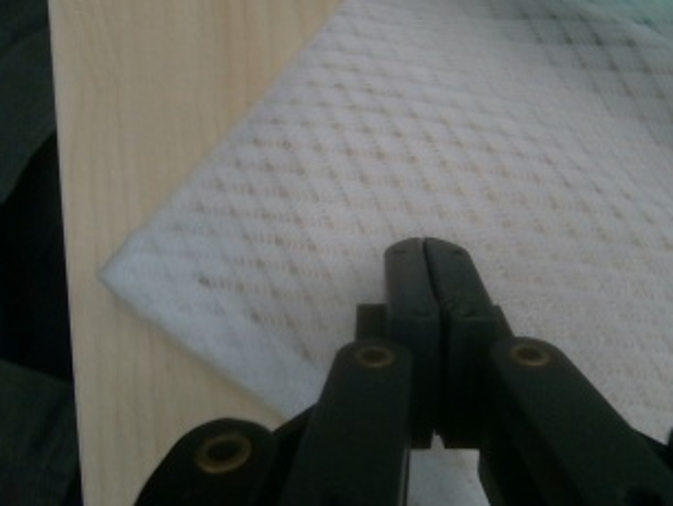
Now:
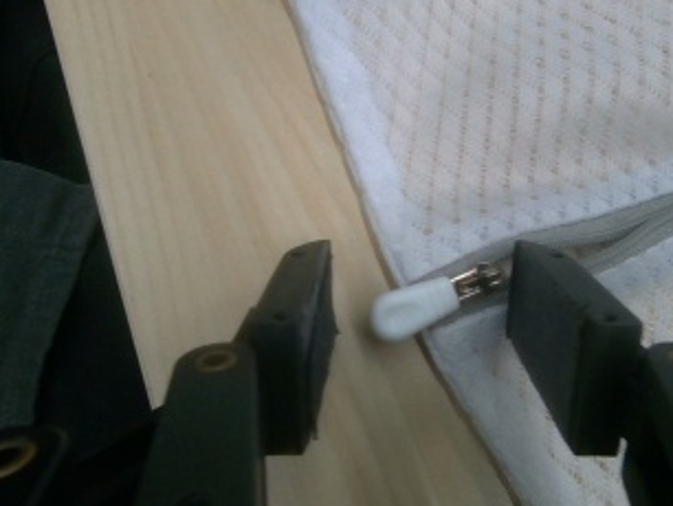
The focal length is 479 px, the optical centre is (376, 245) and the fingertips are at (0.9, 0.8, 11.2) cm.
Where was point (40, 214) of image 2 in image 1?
[31, 427]
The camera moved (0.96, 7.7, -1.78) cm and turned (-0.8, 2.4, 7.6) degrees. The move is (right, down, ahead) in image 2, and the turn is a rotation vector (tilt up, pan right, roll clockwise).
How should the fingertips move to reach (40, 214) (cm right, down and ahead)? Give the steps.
Match in image 1: (31, 427)
Lens distortion: small
Corrected for the turn = (31, 427) rotated by (0.8, -2.4, -7.6) degrees = (30, 471)
Shift in y = 471 − 214 = 257 px
Pixels from centre = 471 − 245 = 226 px
Depth = (focal length × move down − pixels from centre × move ahead) / shift = (479 × 7.7 − 226 × (-1.78)) / 257 = (3688.3 − (-402.28)) / 257 = 4090.58 / 257 = 15.9 cm
Right of the camera = (x − centre x) × depth / focal length = (40 − 376) × 15.9 / 479 = -11.2 cm
Down from the camera = (y − centre y) × depth / focal length = (214 − 245) × 15.9 / 479 = -1.0 cm
Offset = (right, down, depth) − fingertips = (-11.2, -1.0, 15.9) − (0.9, 0.8, 11.2) = (-12.1, -1.8, 4.7) cm
If I closed now, would that point be between the fingertips? no
